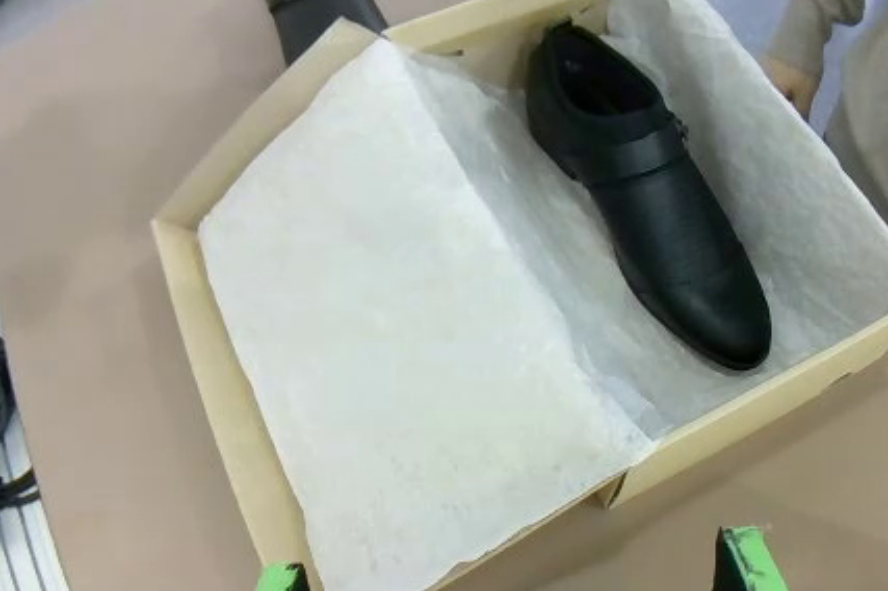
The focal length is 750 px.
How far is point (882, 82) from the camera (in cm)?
58.5
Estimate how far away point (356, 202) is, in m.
0.457
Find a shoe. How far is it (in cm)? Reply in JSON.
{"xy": [599, 119], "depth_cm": 46.3}
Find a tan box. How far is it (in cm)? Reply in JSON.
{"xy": [489, 32], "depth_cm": 50.5}
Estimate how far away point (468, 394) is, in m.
0.401
